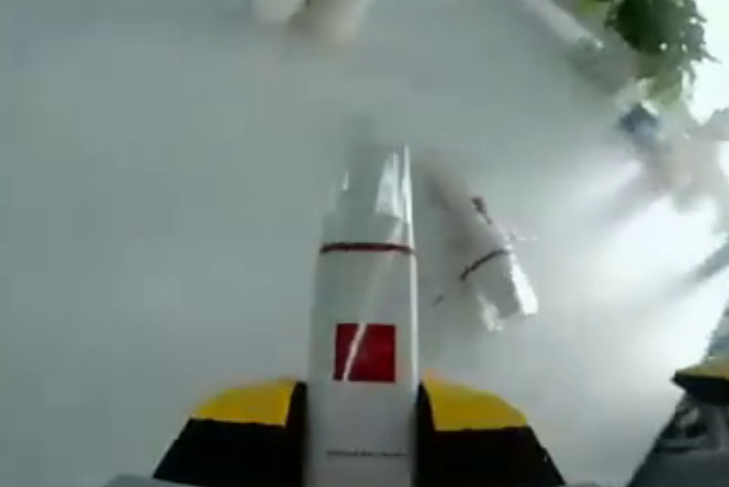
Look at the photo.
camera-nearest of the red square label located at column 373, row 359 and the potted plant located at column 649, row 11 = the red square label
breadth of the red square label located at column 373, row 359 = 15 mm
